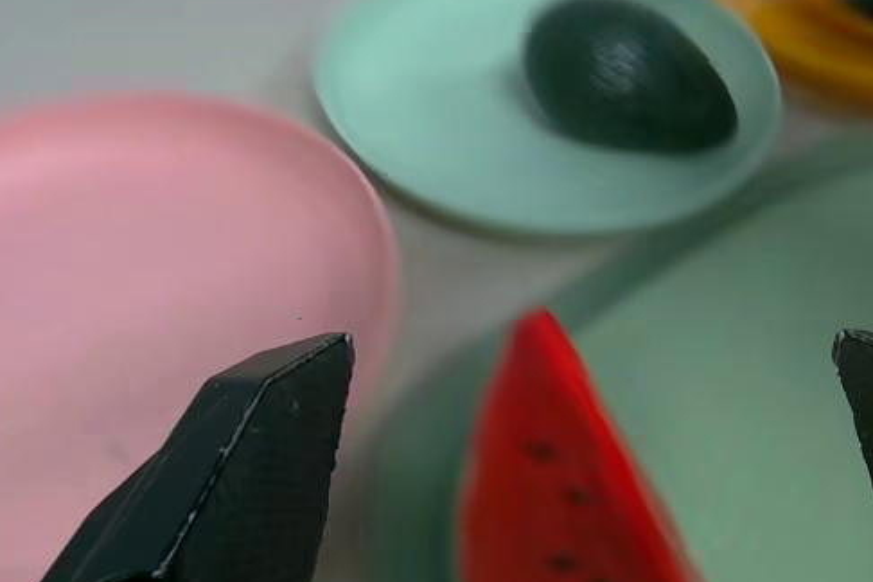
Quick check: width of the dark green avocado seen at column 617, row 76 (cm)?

About 8.2cm

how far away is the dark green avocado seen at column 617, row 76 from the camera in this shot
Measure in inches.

About 10.9in

